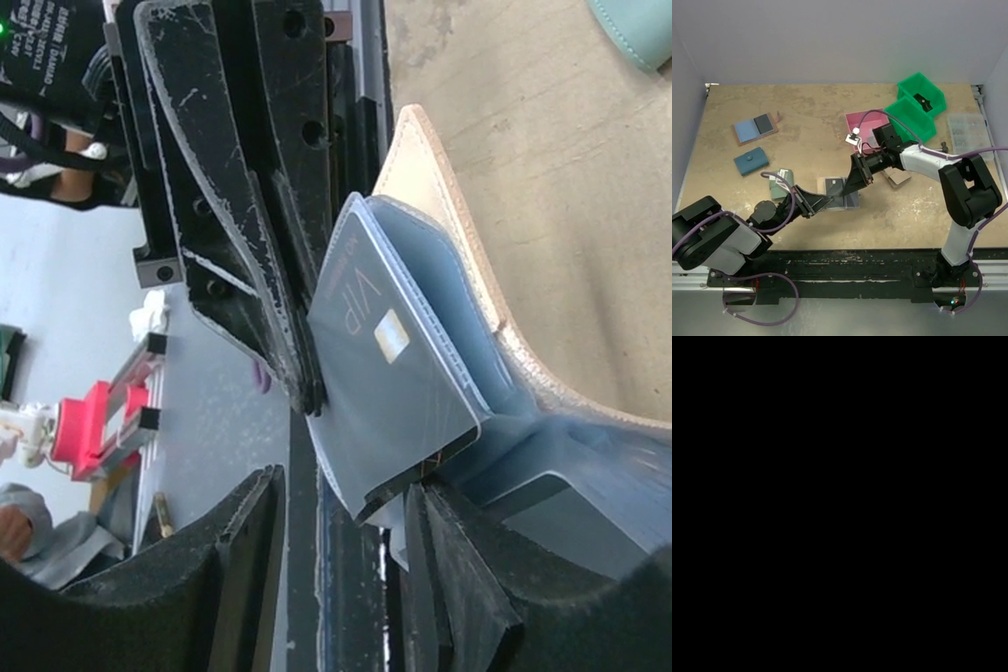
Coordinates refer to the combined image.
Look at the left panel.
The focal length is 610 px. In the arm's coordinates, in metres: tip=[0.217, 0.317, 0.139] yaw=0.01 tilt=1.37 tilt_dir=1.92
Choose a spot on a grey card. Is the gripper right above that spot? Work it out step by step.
Grey card: pixel (384, 370)
Where the gripper would land: (372, 496)
Offset right in the image ≈ 0.027 m
Offset up in the image ≈ 0.021 m
Image right, in the arm's axes = (cos(yaw), sin(yaw)) = (cos(0.01), sin(0.01)) = (1.000, 0.010)
Image up, in the arm's axes = (-sin(yaw), cos(yaw)) = (-0.010, 1.000)
Move = offset right · image right + offset up · image up = 0.027 · (1.000, 0.010) + 0.021 · (-0.010, 1.000) = (0.027, 0.021) m
Target = tip + move = (0.217, 0.317) + (0.027, 0.021) = (0.244, 0.338) m
Distance to move = √(0.027² + 0.021²) = 0.034 m
Lined up (within 0.02 m)? 0.034 ≥ 0.02, so no
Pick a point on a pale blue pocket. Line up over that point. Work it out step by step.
Pale blue pocket: pixel (588, 477)
Where the gripper would land: (372, 496)
Offset right in the image ≈ 0.054 m
Offset up in the image ≈ -0.006 m (as if seen from straight overhead; perspective puts the point's pixel above the landing spot)
Image right, in the arm's axes = (cos(yaw), sin(yaw)) = (cos(0.01), sin(0.01)) = (1.000, 0.010)
Image up, in the arm's axes = (-sin(yaw), cos(yaw)) = (-0.010, 1.000)
Move = offset right · image right + offset up · image up = 0.054 · (1.000, 0.010) + (-0.006) · (-0.010, 1.000) = (0.054, -0.005) m
Target = tip + move = (0.217, 0.317) + (0.054, -0.005) = (0.271, 0.312) m
Distance to move = √(0.054² + (-0.005)²) = 0.054 m
Lined up before the move (within 0.02 m)? 0.054 ≥ 0.02, so no
